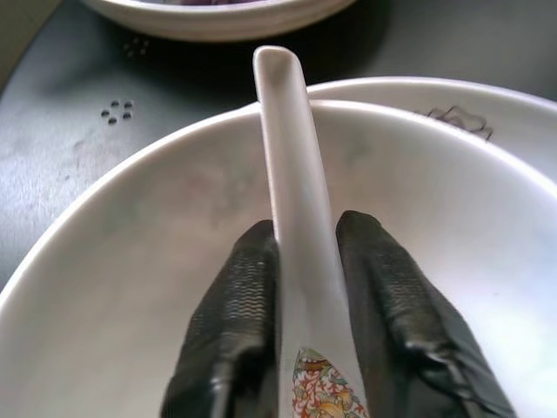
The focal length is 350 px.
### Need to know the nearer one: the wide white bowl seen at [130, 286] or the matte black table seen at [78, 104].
wide white bowl

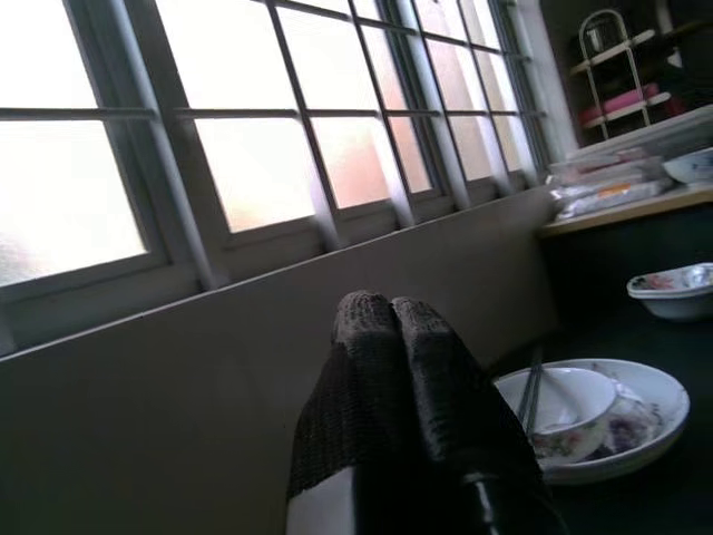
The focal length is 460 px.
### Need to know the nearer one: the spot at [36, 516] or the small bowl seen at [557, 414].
spot at [36, 516]

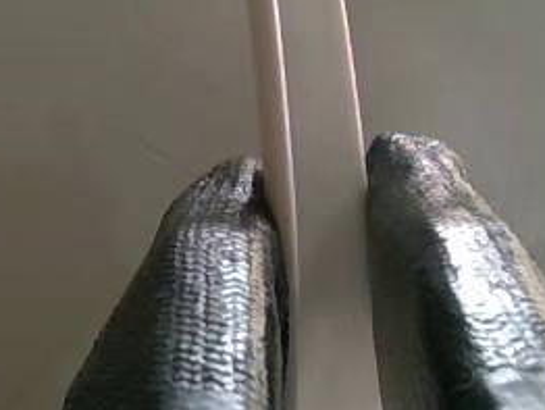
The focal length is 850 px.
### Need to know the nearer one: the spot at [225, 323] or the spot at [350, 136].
spot at [225, 323]

